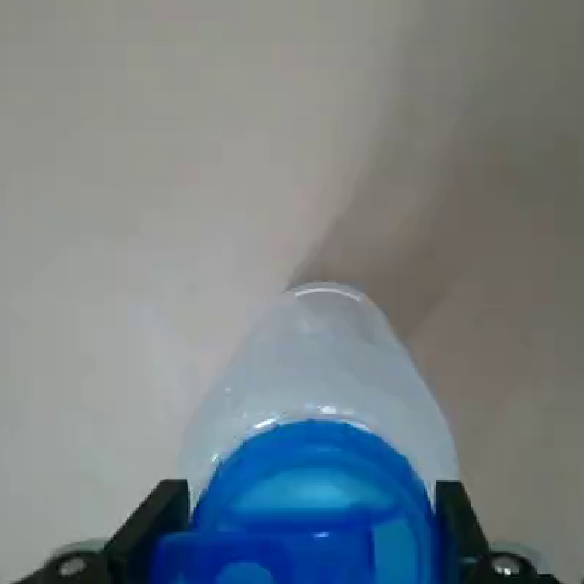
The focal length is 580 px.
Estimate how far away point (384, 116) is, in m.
0.379
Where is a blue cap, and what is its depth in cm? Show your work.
Pixel: (303, 558)
Edges: (159, 540), (435, 540)
Apparent size = 435 - 159 = 276 px
True size ≈ 6.1 cm
Depth = focal length * true size / apparent size = 580 * 6.1 / 276 = 12.8 cm
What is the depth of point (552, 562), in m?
0.426
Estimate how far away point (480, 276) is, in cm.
39.5
